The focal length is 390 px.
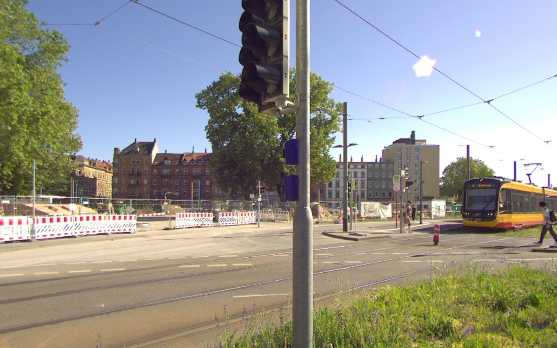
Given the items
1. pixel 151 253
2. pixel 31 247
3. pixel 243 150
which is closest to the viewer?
pixel 151 253

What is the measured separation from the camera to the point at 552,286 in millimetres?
5949

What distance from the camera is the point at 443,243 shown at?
15.5 metres

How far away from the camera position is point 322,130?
5706 centimetres

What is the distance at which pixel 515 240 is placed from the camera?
1764cm

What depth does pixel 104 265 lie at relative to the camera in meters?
8.86

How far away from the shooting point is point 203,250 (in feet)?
39.3

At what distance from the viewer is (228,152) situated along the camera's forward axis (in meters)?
52.9

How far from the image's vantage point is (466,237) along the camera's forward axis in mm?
18942

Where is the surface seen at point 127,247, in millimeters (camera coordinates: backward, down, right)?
(-12914, 2428, -5234)

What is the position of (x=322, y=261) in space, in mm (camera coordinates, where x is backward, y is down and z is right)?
(-10147, 2204, 1139)

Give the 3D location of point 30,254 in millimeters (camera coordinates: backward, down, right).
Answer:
(-11039, 2328, -7487)

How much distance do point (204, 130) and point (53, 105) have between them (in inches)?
1043

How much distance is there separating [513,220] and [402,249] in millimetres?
18628

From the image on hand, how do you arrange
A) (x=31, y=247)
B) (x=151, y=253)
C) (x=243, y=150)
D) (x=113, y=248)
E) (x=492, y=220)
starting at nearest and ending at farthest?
(x=151, y=253), (x=113, y=248), (x=31, y=247), (x=492, y=220), (x=243, y=150)

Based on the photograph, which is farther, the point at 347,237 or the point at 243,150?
the point at 243,150

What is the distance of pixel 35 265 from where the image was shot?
907 centimetres

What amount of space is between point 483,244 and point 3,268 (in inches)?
631

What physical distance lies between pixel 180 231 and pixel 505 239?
1638 centimetres

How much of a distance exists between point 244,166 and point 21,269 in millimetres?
43377

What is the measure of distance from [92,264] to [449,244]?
1292 centimetres

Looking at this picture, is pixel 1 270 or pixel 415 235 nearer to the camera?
pixel 1 270

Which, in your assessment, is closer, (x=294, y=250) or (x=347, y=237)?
(x=294, y=250)
